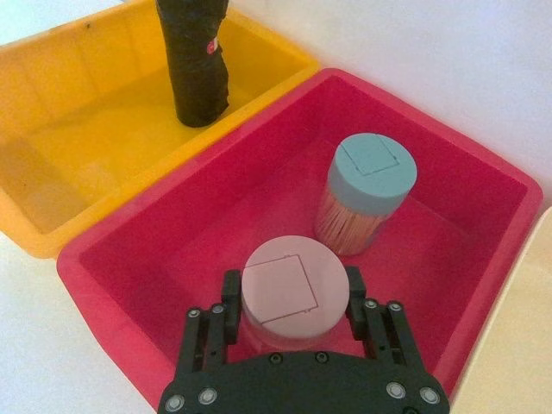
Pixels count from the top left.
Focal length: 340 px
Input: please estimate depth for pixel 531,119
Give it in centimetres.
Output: 22.1
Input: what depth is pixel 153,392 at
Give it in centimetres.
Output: 13.8
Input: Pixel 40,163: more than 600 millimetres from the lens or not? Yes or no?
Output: no
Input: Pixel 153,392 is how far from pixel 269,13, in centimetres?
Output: 30.1
